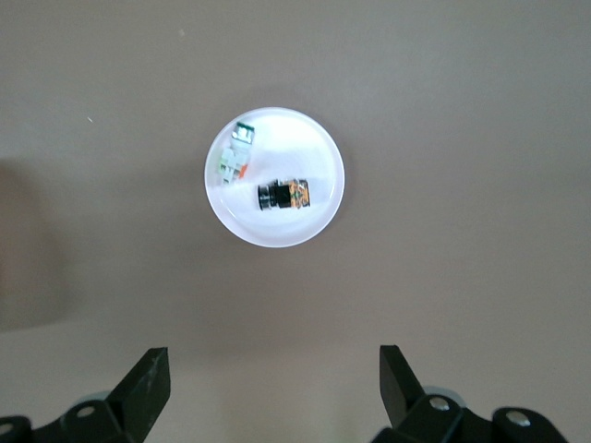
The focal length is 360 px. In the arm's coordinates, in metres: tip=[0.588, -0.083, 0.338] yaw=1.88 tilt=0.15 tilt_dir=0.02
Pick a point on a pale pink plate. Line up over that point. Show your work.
Pale pink plate: pixel (277, 238)
Spot straight below the gripper: (297, 205)
Gap right in the picture ≈ -0.028 m
Gap up in the picture ≈ -0.050 m
Picture right, in the arm's axes = (cos(yaw), sin(yaw)) = (cos(1.88), sin(1.88)) = (-0.304, 0.953)
Picture up, in the arm's axes = (-sin(yaw), cos(yaw)) = (-0.953, -0.304)
Move = gap right × picture right + gap up × picture up = -0.028 × (-0.304, 0.953) + (-0.050) × (-0.953, -0.304) = (0.056, -0.011) m
New position = tip + move = (0.588, -0.083) + (0.056, -0.011) = (0.644, -0.094) m
Length of the move = √(0.056² + (-0.011)²) = 0.057 m
Lined up before the move (within 0.02 m)? 0.057 ≥ 0.02, so no
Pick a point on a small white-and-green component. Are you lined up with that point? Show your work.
Small white-and-green component: pixel (235, 160)
Spot straight below the gripper: (297, 205)
Gap right in the picture ≈ -0.075 m
Gap up in the picture ≈ 0.062 m
Picture right, in the arm's axes = (cos(yaw), sin(yaw)) = (cos(1.88), sin(1.88)) = (-0.304, 0.953)
Picture up, in the arm's axes = (-sin(yaw), cos(yaw)) = (-0.953, -0.304)
Move = gap right × picture right + gap up × picture up = -0.075 × (-0.304, 0.953) + 0.062 × (-0.953, -0.304) = (-0.036, -0.090) m
New position = tip + move = (0.588, -0.083) + (-0.036, -0.090) = (0.552, -0.173) m
Length of the move = √((-0.036)² + (-0.090)²) = 0.097 m
Lined up (within 0.02 m)? 0.097 ≥ 0.02, so no
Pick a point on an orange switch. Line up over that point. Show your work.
Orange switch: pixel (284, 196)
Spot straight below the gripper: (297, 205)
Gap right in the picture ≈ -0.016 m
Gap up in the picture ≈ 0.013 m
Picture right, in the arm's axes = (cos(yaw), sin(yaw)) = (cos(1.88), sin(1.88)) = (-0.304, 0.953)
Picture up, in the arm's axes = (-sin(yaw), cos(yaw)) = (-0.953, -0.304)
Move = gap right × picture right + gap up × picture up = -0.016 × (-0.304, 0.953) + 0.013 × (-0.953, -0.304) = (-0.008, -0.019) m
New position = tip + move = (0.588, -0.083) + (-0.008, -0.019) = (0.580, -0.102) m
Length of the move = √((-0.008)² + (-0.019)²) = 0.021 m
Lined up before the move (within 0.02 m)? 0.021 ≥ 0.02, so no
